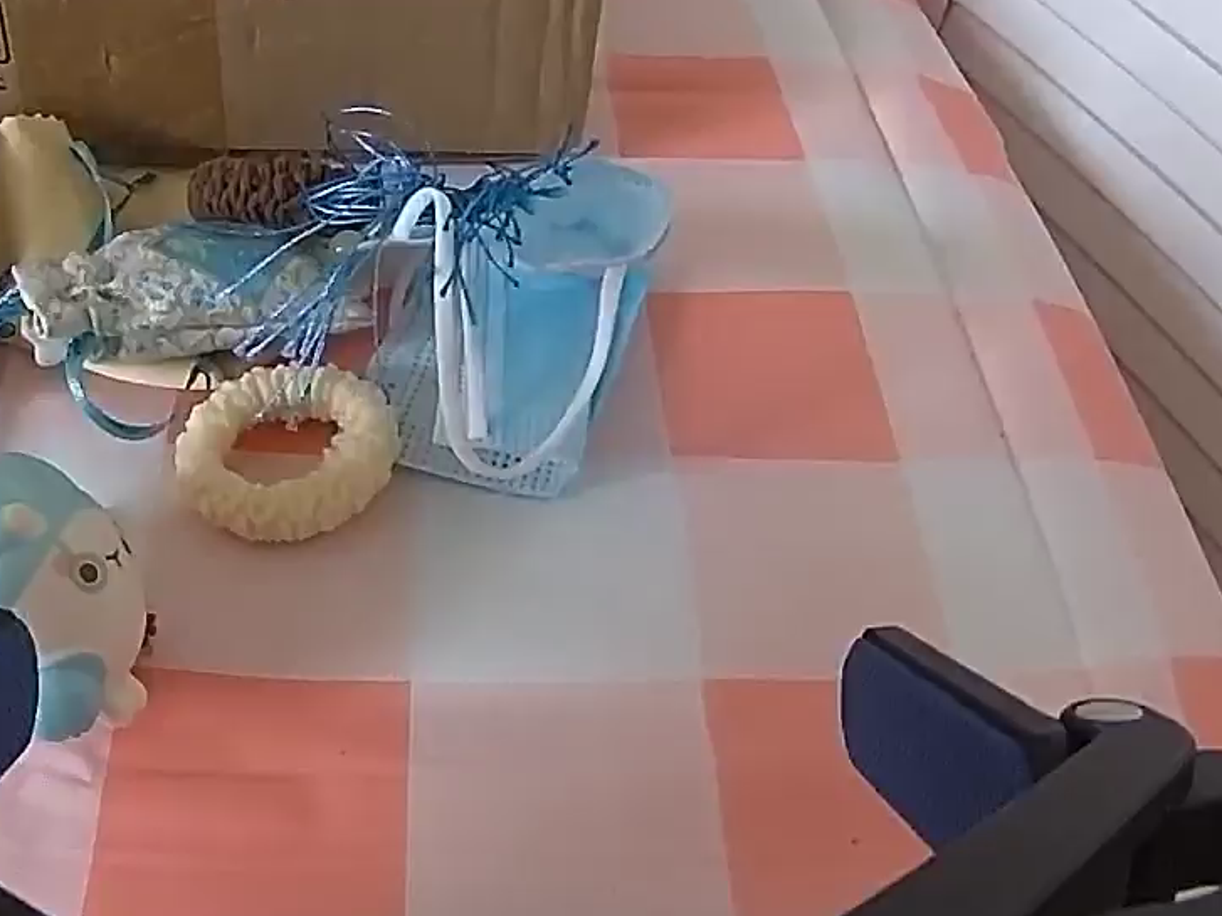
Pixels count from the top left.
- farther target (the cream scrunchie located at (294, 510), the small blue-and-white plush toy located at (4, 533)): the cream scrunchie
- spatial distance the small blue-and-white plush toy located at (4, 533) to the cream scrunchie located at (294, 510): 6.8cm
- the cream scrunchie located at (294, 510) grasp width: 4.6cm
